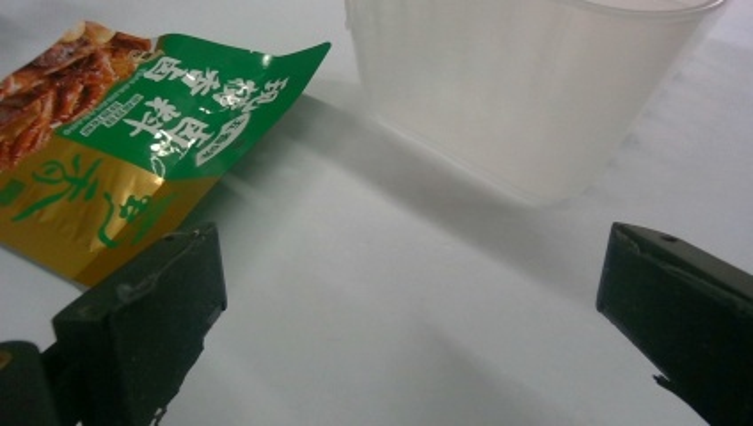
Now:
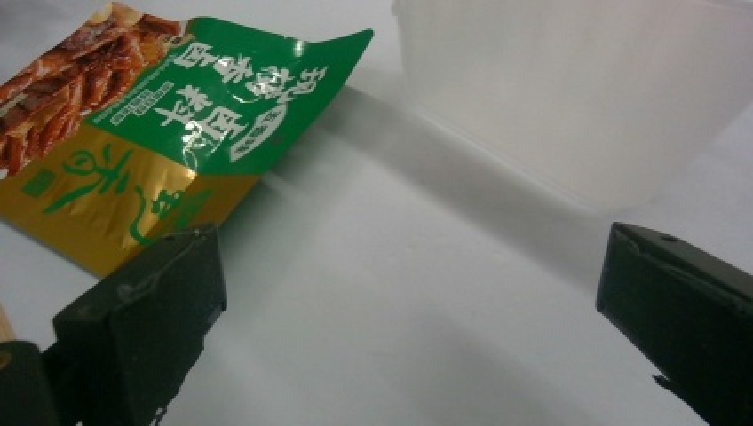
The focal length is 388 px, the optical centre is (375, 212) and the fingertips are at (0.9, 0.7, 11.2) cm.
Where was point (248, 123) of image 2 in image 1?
[214, 132]
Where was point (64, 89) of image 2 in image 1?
[35, 103]
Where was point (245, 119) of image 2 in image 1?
[212, 128]
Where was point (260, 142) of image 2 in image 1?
[223, 148]
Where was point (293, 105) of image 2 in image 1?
[256, 113]
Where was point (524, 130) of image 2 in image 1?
[469, 131]
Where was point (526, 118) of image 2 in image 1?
[469, 119]
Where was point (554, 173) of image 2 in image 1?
[499, 170]
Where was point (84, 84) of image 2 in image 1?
[55, 98]
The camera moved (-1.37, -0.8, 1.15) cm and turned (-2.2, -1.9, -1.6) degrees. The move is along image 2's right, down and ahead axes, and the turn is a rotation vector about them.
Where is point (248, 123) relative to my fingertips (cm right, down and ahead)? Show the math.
Match in image 1: (214, 132)
Lens distortion: small
Corrected for the turn = (214, 132) rotated by (2.2, 1.9, 1.6) degrees = (230, 113)
Shift in x = 230 - 248 = -18 px
Pixels from centre = 230 - 375 = -145 px
Depth = (focal length * move right - pixels from centre * move ahead) / shift = (388 * (-1.37) - (-145) * 1.15) / (-18) = (-531.56 - (-166.75)) / (-18) = -364.81 / (-18) = 20.3 cm
Right of the camera = (x - centre x) * depth / focal length = (248 - 375) * 20.3 / 388 = -6.6 cm
Down from the camera = (y - centre y) * depth / focal length = (123 - 212) * 20.3 / 388 = -4.7 cm
Offset = (right, down, depth) - fingertips = (-6.6, -4.7, 20.3) - (0.9, 0.7, 11.2) = (-7.5, -5.4, 9.1) cm
If I closed now, would that point be between the fingertips? no
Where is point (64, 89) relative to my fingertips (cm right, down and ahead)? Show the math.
Match in image 1: (35, 103)
Lens distortion: small
Corrected for the turn = (35, 103) rotated by (2.2, 1.9, 1.6) degrees = (57, 81)
Shift in y = 81 - 89 = -8 px, too small to triangulate
Depth by eye: about 22.3 cm
Right of the camera: about -18.1 cm
Down from the camera: about -7.2 cm
Offset = (right, down, depth) - fingertips = (-18.1, -7.2, 22.3) - (0.9, 0.7, 11.2) = (-19.0, -7.9, 11.1) cm
If I closed now, would that point be between the fingertips? no
